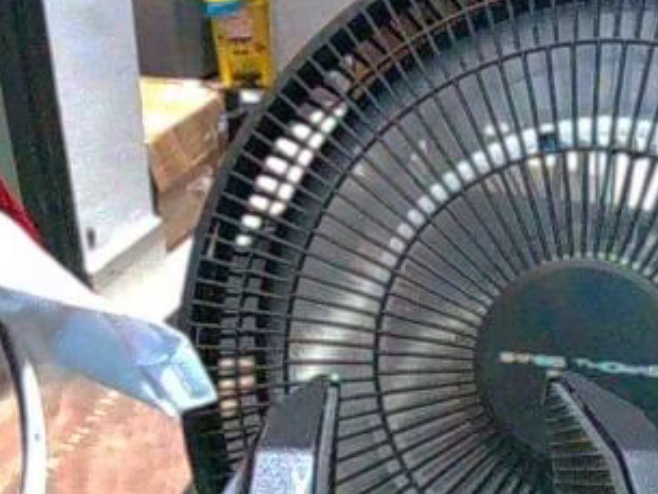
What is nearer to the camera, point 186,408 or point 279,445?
point 279,445

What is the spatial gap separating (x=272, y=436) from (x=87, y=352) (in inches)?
8.50

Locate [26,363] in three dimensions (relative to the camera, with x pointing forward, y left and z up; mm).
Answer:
(290, 100, -39)

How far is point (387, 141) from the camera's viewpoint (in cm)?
33.4

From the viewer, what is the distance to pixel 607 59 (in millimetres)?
312

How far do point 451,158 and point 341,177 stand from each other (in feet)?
0.14

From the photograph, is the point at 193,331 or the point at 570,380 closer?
the point at 570,380

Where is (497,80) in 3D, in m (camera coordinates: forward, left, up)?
(0.322, -0.062, 0.061)

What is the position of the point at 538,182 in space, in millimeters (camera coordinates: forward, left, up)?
(317, -76, 23)

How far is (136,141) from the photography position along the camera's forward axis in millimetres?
1311

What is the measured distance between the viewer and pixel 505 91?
1.053ft

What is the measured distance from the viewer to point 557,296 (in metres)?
0.31

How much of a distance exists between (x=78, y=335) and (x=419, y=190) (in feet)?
0.44

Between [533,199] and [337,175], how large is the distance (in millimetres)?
75

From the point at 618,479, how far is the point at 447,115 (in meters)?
0.25

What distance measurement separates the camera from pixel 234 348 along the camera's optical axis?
13.42 inches

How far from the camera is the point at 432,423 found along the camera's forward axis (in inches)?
13.05

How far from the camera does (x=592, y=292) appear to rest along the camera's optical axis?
308 mm

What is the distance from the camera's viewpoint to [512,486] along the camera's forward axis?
0.32m

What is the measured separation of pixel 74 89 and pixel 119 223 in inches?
8.47
